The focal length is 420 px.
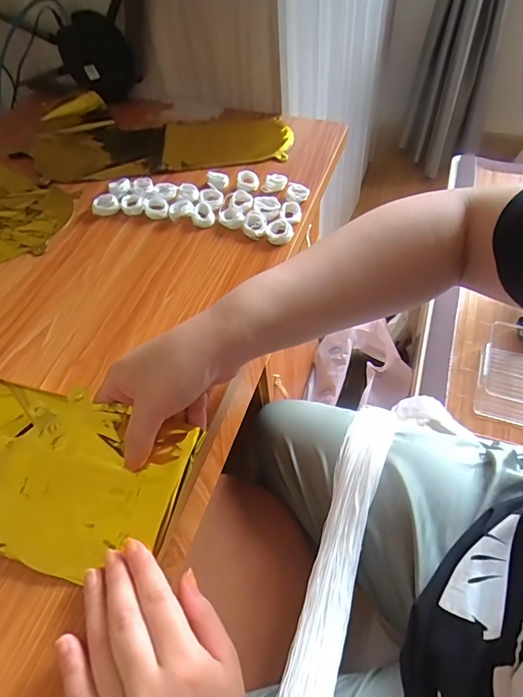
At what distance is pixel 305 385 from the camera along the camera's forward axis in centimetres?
101.1

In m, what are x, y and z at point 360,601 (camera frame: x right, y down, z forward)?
(0.118, 0.300, 0.487)

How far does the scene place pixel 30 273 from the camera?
47.1 cm

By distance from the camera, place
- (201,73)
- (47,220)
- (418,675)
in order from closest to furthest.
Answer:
(418,675) < (47,220) < (201,73)

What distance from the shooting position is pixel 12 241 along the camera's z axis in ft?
1.631

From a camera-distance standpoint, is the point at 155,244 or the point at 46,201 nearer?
the point at 155,244

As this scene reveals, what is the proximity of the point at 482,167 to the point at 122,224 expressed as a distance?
957 mm

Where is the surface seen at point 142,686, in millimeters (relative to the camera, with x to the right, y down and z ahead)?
(-64, 183, 225)

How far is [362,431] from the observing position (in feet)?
1.742

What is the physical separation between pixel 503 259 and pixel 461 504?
11.91 inches

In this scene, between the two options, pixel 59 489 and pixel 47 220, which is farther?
pixel 47 220

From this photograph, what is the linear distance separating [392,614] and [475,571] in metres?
0.148

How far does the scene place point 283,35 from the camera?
0.573 meters

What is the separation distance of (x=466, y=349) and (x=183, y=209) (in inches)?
22.52

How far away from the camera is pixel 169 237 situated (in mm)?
478

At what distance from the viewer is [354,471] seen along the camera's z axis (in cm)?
50.1

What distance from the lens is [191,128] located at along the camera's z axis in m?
0.627

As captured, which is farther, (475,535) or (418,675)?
(475,535)

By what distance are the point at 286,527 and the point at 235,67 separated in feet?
2.183

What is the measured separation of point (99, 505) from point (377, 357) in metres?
0.830

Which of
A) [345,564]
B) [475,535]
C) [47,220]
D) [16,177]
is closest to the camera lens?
[475,535]

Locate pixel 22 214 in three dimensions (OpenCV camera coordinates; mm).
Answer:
(-292, -164, 524)

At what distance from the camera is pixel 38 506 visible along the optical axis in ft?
0.992
